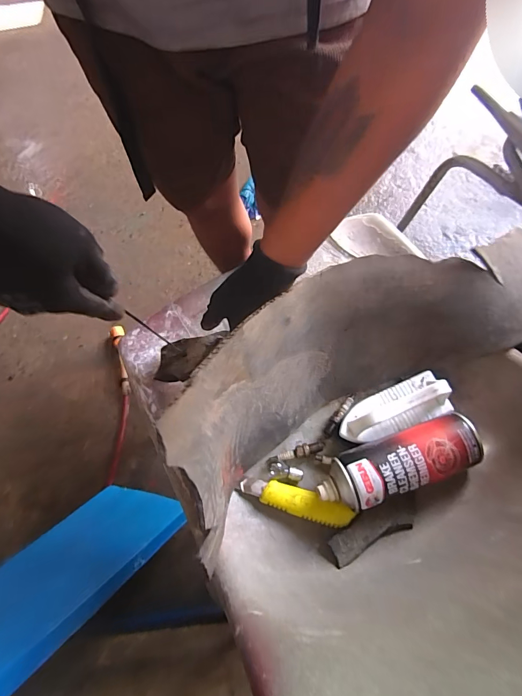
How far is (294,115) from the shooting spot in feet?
1.252

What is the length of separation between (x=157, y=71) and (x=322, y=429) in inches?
18.11

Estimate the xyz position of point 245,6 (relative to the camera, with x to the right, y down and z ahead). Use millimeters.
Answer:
(-14, -307, 331)

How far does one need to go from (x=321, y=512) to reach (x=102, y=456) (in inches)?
25.81

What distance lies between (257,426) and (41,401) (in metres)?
0.780

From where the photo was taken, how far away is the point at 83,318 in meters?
1.047

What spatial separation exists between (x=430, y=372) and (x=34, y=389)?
3.173 ft

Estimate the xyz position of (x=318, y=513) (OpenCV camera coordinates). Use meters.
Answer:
(0.068, 0.195, 0.435)

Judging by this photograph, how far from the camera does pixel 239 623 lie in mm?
275

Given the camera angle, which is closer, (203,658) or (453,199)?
(203,658)

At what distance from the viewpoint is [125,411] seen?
933 millimetres

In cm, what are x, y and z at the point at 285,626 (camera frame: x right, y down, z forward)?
(1.7, 19.4, 25.7)

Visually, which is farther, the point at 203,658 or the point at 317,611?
the point at 203,658

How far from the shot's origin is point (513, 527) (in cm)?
32.5

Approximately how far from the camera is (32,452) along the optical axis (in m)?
0.919

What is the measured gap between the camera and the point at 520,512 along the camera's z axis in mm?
341

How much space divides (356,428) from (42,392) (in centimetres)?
86.9

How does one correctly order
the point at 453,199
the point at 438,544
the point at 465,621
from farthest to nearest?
1. the point at 453,199
2. the point at 438,544
3. the point at 465,621

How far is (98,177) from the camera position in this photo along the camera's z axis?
50.71 inches

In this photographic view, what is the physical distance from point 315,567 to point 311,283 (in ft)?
1.031

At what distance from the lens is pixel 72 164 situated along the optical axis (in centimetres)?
132.4

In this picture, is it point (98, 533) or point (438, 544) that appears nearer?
point (438, 544)

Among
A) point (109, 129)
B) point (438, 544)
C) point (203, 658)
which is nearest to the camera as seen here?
point (438, 544)
